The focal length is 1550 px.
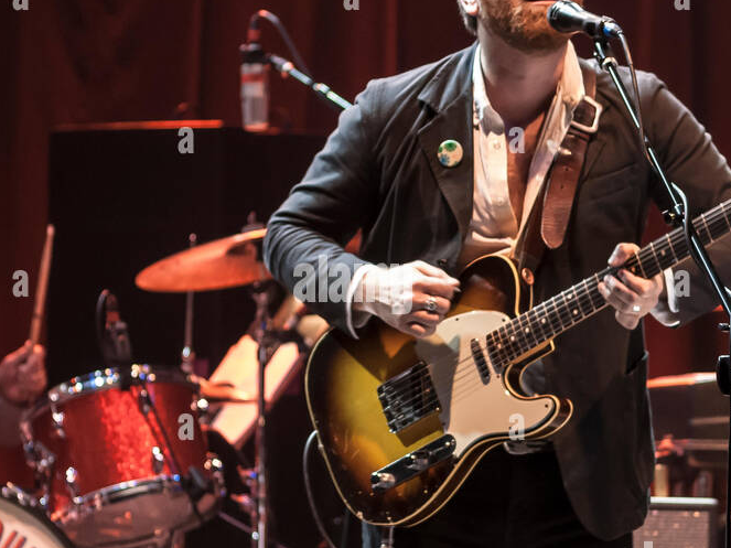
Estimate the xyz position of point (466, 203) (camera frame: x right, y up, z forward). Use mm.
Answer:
(187, 130, 2874)

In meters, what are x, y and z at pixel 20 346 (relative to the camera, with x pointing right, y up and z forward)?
(-1.36, -0.29, 6.11)

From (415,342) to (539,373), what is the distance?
0.89ft

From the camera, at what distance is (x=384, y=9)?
5897 millimetres

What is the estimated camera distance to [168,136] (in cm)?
548

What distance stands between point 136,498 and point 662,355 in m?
2.19

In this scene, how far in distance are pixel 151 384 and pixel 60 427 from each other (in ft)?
1.06

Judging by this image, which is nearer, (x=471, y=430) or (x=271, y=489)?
(x=471, y=430)

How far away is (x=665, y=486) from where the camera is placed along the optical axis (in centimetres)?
507

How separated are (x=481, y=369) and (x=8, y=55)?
3.61 m

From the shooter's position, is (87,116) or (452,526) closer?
(452,526)

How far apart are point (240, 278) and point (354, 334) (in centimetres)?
229

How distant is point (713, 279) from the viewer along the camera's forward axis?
101 inches

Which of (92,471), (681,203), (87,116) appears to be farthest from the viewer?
(87,116)

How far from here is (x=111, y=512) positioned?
16.0ft

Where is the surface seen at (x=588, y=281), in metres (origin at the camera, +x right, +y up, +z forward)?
(0.40, -0.01, 2.80)

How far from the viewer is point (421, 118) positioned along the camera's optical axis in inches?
116

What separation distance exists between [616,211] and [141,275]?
2858mm

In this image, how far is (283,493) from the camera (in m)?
5.54

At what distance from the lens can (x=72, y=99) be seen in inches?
236

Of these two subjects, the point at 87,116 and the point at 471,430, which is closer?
the point at 471,430

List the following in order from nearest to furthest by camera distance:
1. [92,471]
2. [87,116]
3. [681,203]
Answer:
[681,203], [92,471], [87,116]

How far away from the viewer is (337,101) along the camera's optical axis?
4.31 meters
